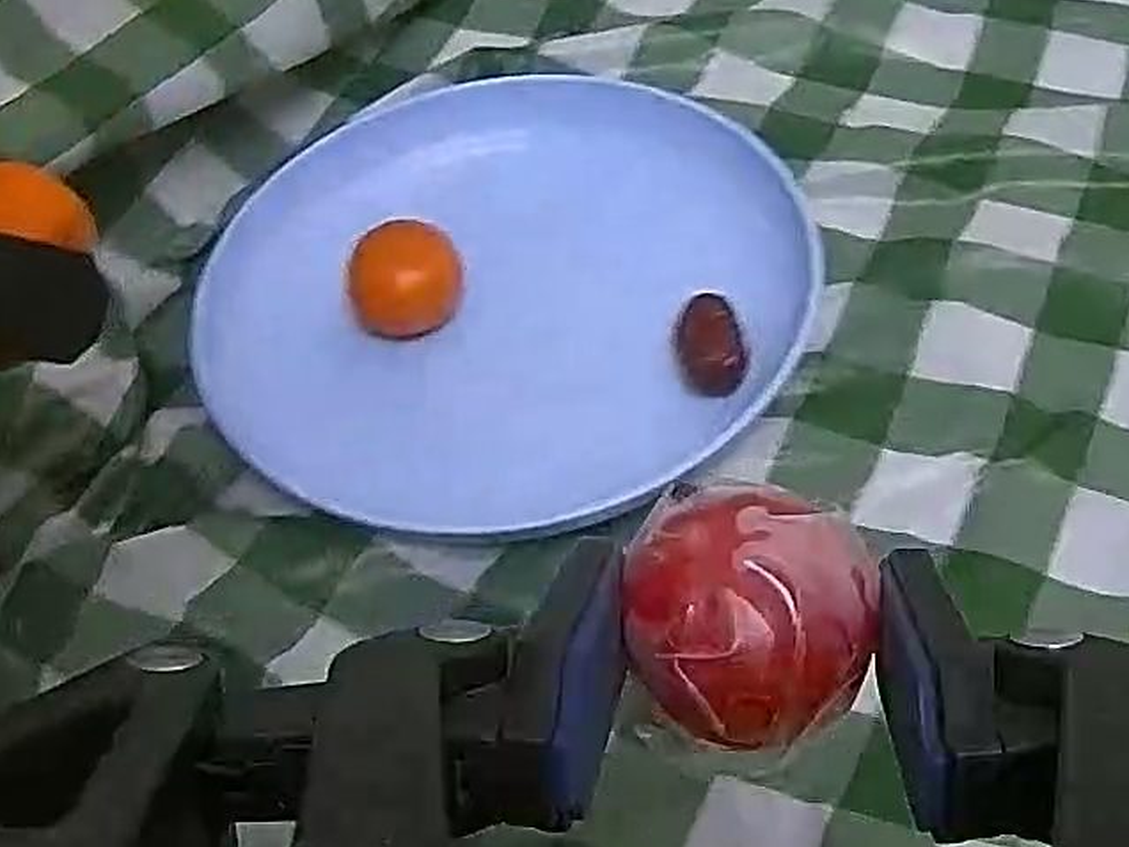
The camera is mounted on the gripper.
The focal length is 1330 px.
the blue plate measured width: 198 millimetres.
distance from camera to the orange at column 405, row 267: 409 millimetres.
the blue plate at column 592, row 203 distance from the orange at column 405, row 267: 76 millimetres.
farther item, the blue plate vs the wrinkled brown date at column 710, row 347: The blue plate.
